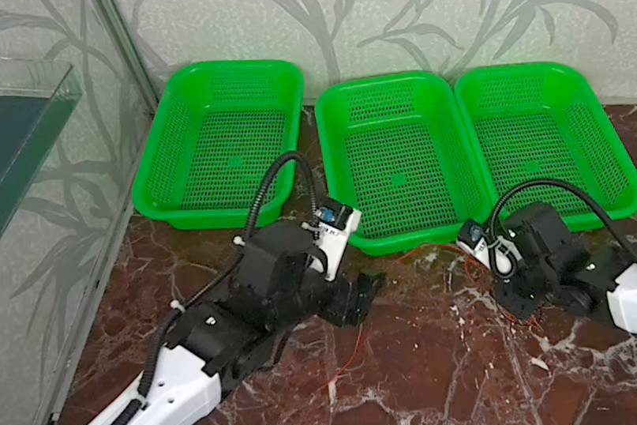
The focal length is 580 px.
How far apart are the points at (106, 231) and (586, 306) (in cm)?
89.1
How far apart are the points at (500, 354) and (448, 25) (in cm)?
61.4
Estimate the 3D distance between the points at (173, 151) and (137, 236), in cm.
17.4
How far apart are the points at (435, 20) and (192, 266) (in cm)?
63.3
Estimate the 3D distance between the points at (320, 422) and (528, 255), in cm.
40.6
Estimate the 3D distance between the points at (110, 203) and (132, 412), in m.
0.726
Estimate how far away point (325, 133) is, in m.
1.067
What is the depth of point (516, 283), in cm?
76.9
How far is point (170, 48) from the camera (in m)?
1.167
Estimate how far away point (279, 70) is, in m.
1.185
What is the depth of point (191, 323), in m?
0.561
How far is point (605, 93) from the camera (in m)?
1.279
